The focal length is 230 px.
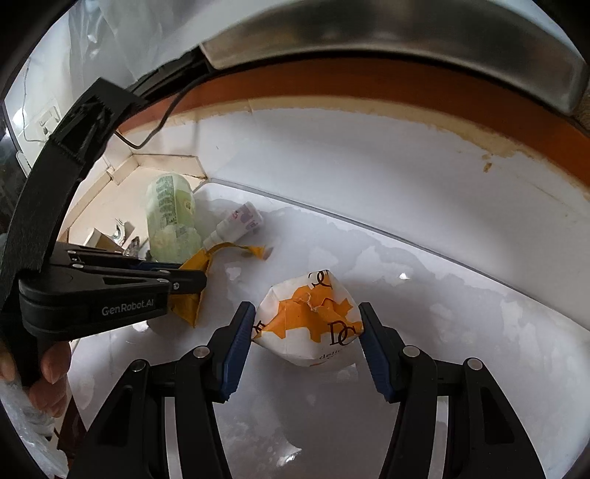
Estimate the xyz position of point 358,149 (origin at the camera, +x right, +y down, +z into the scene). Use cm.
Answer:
(4.3, -8.2, 16.5)

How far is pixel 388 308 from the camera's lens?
0.170 m

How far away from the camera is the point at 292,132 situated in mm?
183

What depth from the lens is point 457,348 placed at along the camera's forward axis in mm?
139

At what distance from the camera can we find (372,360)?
0.087 m

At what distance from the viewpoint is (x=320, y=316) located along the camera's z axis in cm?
10.3

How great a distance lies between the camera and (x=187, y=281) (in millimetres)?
153

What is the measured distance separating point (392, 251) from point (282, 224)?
114 mm

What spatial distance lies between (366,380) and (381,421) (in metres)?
0.035

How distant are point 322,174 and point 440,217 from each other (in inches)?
4.53

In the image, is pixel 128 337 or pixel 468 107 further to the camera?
pixel 128 337

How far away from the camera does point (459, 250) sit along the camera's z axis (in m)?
0.181

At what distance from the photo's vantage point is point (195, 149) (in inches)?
10.87

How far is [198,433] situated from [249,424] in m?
0.116

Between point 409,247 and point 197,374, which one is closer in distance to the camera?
point 197,374

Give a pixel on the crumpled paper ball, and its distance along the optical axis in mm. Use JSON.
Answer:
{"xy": [308, 324], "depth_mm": 102}

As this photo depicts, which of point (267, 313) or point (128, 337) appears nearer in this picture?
point (267, 313)

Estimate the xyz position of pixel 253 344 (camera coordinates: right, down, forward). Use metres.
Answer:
(-0.041, 0.073, 0.167)
